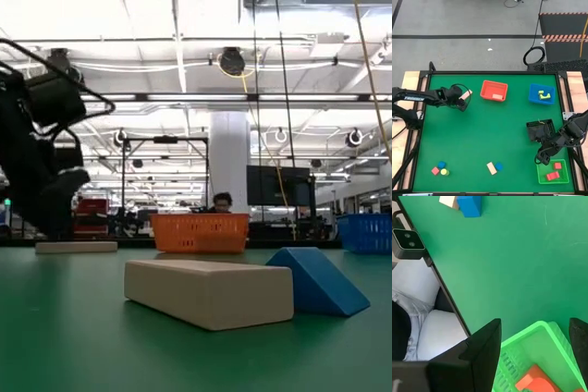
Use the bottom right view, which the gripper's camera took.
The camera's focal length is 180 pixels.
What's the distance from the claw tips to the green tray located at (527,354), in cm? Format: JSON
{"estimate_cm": 14}
